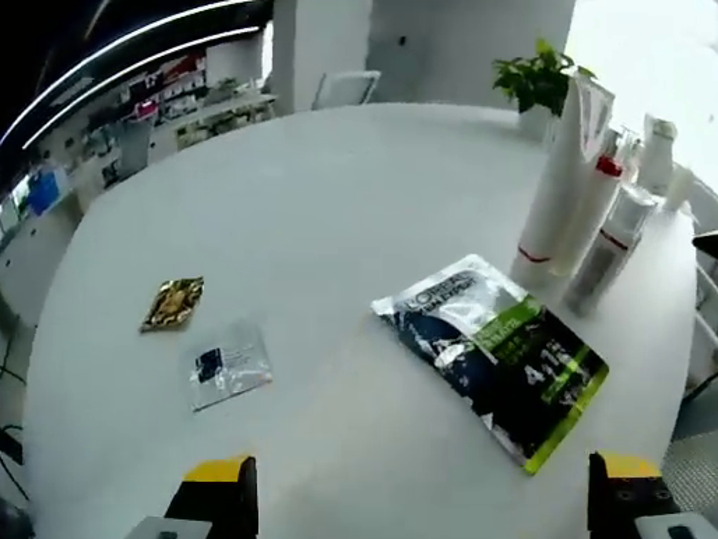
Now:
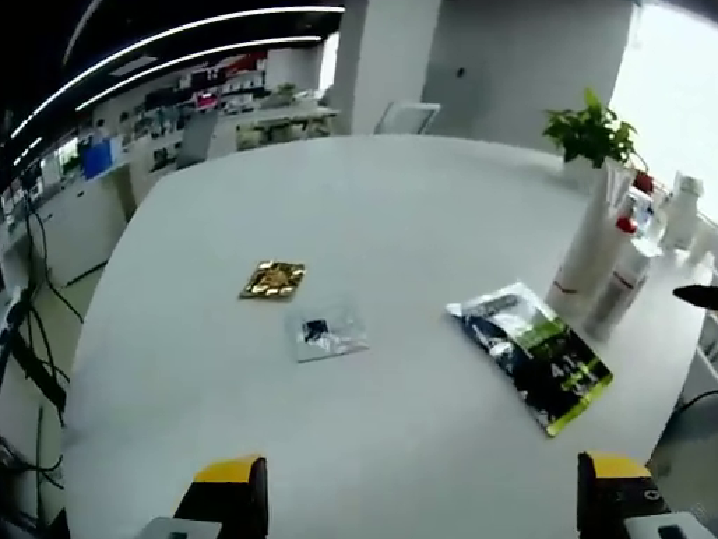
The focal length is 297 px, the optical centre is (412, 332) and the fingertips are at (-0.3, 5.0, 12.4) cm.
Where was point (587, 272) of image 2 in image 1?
[562, 233]
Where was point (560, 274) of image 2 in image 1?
[526, 239]
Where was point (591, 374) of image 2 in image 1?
[581, 370]
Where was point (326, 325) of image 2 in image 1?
[220, 357]
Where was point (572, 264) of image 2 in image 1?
[540, 225]
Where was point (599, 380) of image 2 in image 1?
[592, 376]
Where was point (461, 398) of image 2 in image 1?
[396, 438]
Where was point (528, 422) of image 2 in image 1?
[495, 457]
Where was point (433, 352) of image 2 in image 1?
[355, 373]
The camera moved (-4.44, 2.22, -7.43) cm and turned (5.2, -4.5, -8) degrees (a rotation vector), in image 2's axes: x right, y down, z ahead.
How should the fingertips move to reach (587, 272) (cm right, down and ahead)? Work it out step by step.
Match in image 1: (562, 233)
Lens distortion: too large to triangulate
Estimated depth ≈ 27.5 cm
Right of the camera ≈ 18.9 cm
Down from the camera ≈ -6.5 cm
Offset = (right, down, depth) − fingertips = (18.9, -6.5, 27.5) − (-0.3, 5.0, 12.4) = (19.2, -11.5, 15.1) cm
Between the fingers? no
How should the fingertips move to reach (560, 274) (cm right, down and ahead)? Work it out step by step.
Match in image 1: (526, 239)
Lens distortion: noticeable, but triangulation still works here
With the camera's turn undone = (526, 239) rotated by (-5.2, 4.5, 8) degrees = (561, 284)
Disparity in y = 284 − 274 = 10 px
Pixels from centre = 284 − 332 = -48 px
Depth = (focal length × move down − pixels from centre × move ahead) / disparity = (297 × 2.22 − (-48) × (-7.43)) / 10 = (659.34 − 356.64) / 10 = 302.7 / 10 = 30.3 cm
Right of the camera ≈ 17.0 cm
Down from the camera ≈ -6.7 cm
Offset = (right, down, depth) − fingertips = (17.0, -6.7, 30.3) − (-0.3, 5.0, 12.4) = (17.3, -11.7, 17.9) cm
Between the fingers? no
